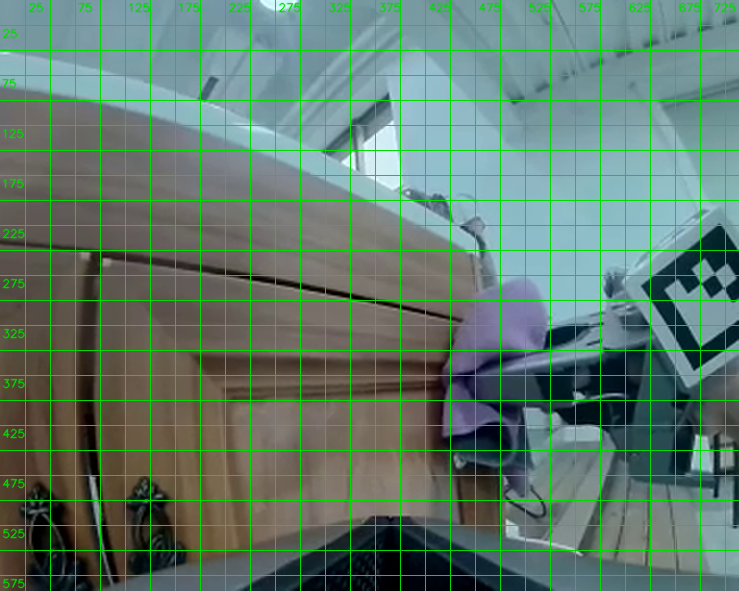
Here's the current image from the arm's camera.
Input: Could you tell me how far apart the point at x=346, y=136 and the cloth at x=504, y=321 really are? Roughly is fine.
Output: 5374 mm
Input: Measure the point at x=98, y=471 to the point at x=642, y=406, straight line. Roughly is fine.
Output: 246 mm
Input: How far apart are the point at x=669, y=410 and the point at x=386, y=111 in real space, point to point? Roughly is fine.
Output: 4978 mm
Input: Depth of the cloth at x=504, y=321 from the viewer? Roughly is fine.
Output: 209 mm
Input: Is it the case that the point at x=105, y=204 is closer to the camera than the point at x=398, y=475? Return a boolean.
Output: true
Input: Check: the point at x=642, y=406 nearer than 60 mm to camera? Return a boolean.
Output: false
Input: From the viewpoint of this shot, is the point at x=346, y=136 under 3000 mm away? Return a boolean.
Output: false
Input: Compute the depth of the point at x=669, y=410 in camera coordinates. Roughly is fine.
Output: 121 mm
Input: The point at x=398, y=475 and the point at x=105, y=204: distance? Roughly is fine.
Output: 201 mm
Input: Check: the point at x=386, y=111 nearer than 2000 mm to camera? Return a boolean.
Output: false
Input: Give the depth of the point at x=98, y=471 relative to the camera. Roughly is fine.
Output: 74 mm
